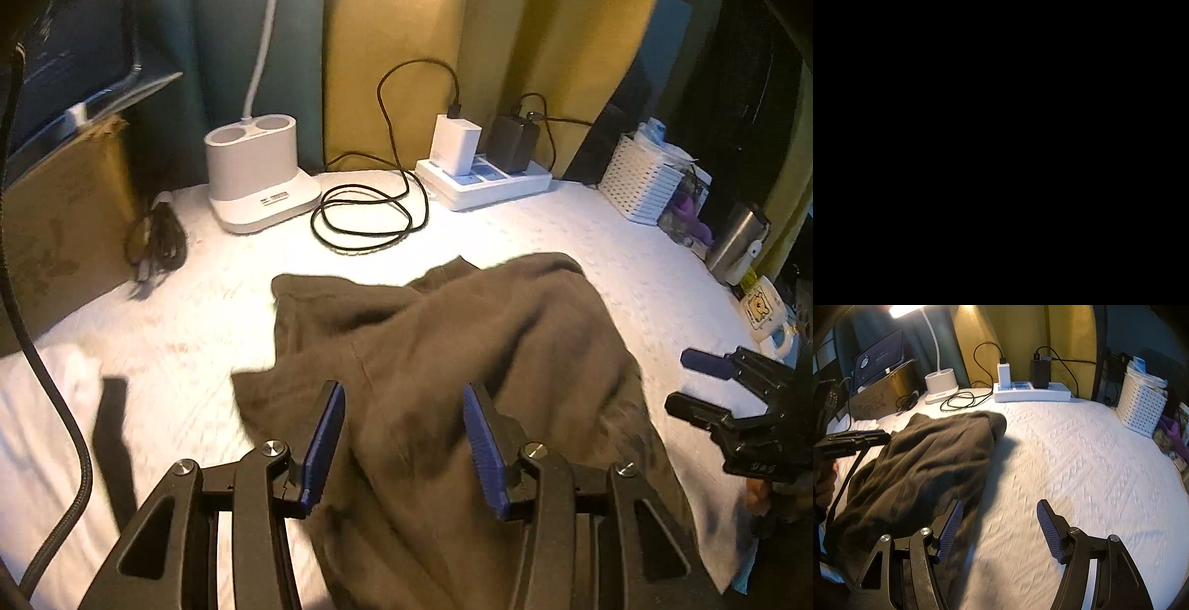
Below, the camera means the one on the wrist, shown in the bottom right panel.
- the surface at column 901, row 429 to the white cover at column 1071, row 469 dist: 369 millimetres
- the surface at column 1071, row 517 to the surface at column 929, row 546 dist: 142 millimetres
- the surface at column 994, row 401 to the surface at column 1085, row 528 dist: 305 millimetres
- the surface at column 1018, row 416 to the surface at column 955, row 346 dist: 278 millimetres
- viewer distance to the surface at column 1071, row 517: 140 millimetres
